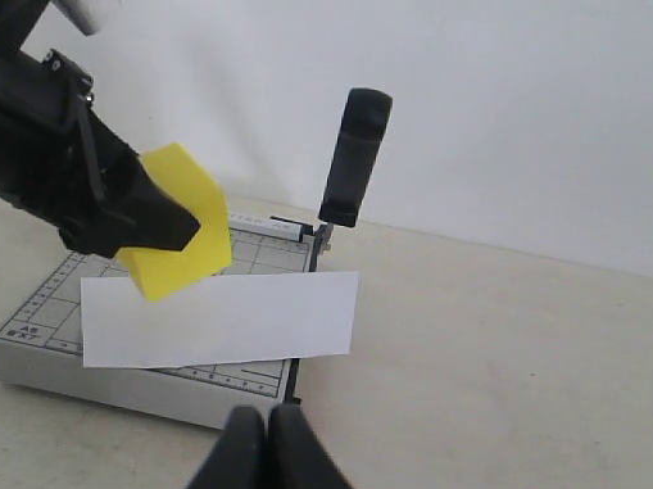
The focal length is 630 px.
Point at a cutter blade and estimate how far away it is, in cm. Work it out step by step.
Position in the image: (356, 143)
Endpoints: (333, 151), (374, 162)
Span in pixels = sqrt((374 - 333)^2 + (162 - 151)^2) = 42 px
Real span ≈ 1.8 cm
Depth = focal length * real span / span in pixels = 630 * 1.8 / 42 = 27.0 cm
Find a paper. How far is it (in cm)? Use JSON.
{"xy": [248, 322], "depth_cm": 42.1}
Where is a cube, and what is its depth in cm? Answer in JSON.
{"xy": [205, 218], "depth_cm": 35.1}
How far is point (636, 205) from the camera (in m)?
0.62
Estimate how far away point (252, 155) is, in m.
0.67
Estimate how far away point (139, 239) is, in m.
0.32
